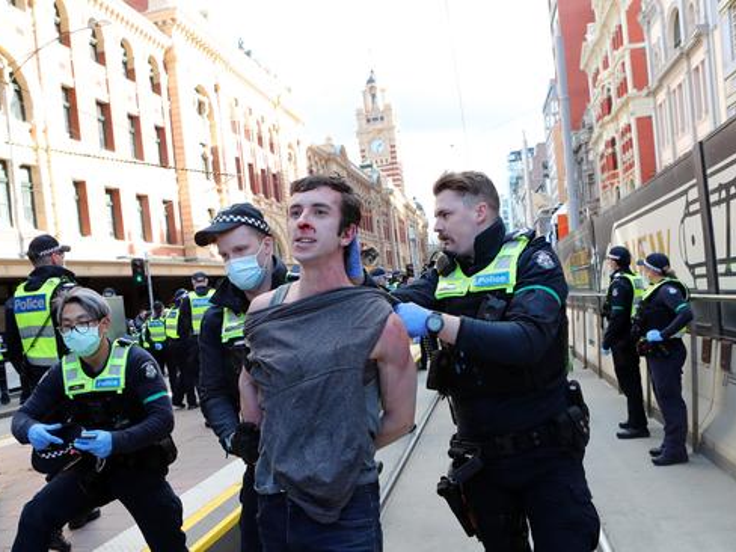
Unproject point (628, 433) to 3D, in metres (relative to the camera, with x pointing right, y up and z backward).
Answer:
(2.61, -1.59, -7.13)

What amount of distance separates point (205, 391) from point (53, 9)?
80.4ft

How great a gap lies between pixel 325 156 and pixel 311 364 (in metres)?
60.9

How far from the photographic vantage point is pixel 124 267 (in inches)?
996

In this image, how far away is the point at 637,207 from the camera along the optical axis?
9917 mm

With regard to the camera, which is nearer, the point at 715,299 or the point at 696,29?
the point at 715,299

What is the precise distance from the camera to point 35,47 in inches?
867

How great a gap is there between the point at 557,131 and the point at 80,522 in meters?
76.7

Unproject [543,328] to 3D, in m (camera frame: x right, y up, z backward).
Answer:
(0.64, -0.19, -2.57)

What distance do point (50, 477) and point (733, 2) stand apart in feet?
82.9

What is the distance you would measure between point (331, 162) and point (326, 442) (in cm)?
6247

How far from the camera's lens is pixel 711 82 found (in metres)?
27.3

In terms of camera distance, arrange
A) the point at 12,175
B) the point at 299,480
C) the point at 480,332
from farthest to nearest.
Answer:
the point at 12,175 > the point at 480,332 > the point at 299,480

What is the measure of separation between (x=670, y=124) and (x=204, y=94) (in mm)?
23449

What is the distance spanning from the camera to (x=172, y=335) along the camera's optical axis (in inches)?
479

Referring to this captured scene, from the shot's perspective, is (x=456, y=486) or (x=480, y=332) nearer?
(x=480, y=332)

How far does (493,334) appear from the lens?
7.94 ft

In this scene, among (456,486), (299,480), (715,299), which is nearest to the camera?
(299,480)

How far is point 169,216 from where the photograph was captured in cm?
3140

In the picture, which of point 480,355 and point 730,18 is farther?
point 730,18

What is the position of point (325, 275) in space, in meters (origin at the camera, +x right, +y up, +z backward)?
(-0.14, 0.00, -2.22)

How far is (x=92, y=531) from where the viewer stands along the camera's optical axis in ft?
15.7

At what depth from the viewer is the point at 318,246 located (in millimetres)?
2194
